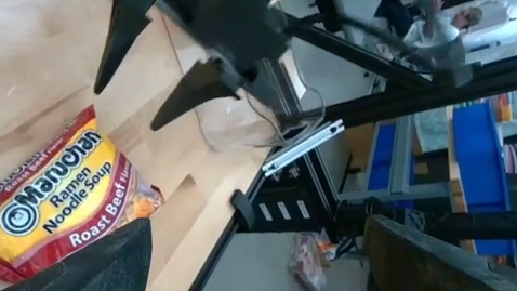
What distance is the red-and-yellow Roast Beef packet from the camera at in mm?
238 mm
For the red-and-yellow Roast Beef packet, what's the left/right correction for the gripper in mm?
left by 138 mm
